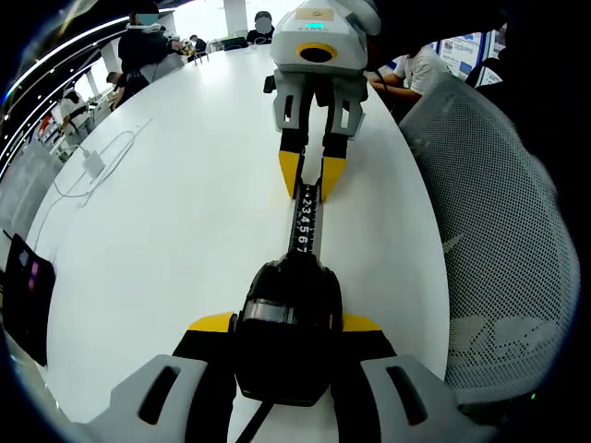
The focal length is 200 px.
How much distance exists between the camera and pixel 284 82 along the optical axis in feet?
0.504

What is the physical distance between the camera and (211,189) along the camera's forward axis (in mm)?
218

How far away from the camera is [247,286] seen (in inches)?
6.34

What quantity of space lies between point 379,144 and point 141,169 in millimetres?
392

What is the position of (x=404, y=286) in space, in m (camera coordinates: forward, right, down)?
(0.154, 0.105, 0.057)

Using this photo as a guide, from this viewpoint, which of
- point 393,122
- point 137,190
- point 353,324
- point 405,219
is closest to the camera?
point 353,324

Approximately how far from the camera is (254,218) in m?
0.196

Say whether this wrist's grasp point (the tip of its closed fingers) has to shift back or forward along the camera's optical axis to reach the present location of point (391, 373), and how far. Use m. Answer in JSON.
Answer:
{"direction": "back", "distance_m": 0.066}

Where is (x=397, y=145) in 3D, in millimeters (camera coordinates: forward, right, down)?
(261, 169, -127)

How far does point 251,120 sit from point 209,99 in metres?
0.204

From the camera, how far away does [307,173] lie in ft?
0.744

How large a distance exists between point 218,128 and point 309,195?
219 mm

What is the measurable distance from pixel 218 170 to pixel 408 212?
9.42 inches

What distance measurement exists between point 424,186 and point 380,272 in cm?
14.6

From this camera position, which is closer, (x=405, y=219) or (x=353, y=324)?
(x=353, y=324)

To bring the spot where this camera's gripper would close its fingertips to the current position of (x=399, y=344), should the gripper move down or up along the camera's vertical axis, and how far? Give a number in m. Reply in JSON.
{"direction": "down", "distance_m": 0.047}

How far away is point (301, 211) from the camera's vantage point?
7.60 inches

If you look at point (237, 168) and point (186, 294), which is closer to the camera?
point (186, 294)

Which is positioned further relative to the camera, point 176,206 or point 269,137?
point 269,137

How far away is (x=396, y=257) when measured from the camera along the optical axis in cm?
16.9

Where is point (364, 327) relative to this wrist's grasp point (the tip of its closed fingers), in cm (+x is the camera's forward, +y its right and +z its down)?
(-3.0, 3.4, -0.6)

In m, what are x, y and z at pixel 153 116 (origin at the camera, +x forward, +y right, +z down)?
(0.376, -0.377, -0.297)

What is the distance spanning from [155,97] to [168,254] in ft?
2.388

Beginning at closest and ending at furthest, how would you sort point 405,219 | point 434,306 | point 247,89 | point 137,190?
point 434,306, point 405,219, point 137,190, point 247,89

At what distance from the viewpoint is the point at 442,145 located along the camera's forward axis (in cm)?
21.1

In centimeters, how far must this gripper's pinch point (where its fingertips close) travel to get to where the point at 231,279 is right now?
7.5

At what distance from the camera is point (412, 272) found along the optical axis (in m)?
0.160
